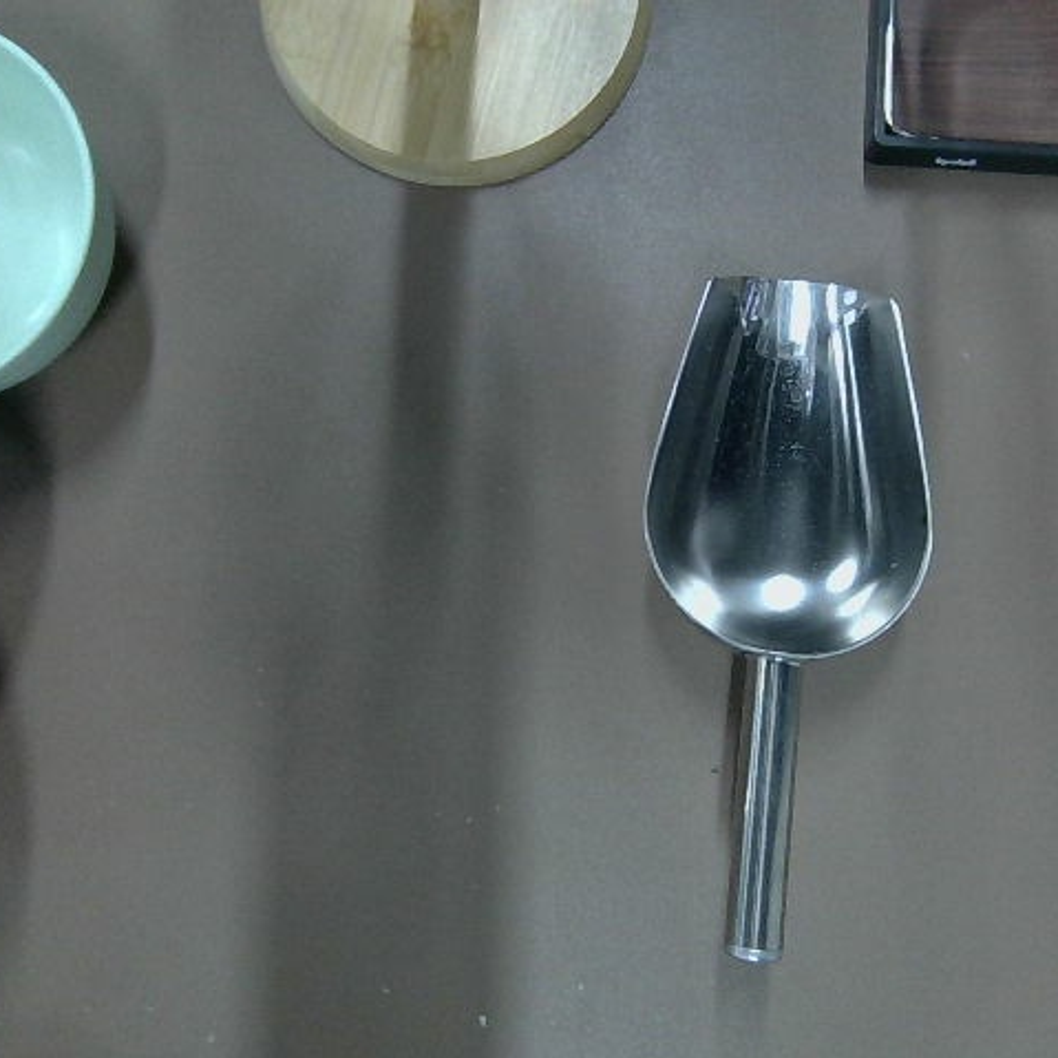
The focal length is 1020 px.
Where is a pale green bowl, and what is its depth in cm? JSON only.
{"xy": [25, 221], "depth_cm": 38.3}
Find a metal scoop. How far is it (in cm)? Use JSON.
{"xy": [785, 495], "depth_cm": 36.0}
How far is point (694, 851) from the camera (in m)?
0.374
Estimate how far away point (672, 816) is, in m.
0.375
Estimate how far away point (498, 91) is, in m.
0.386
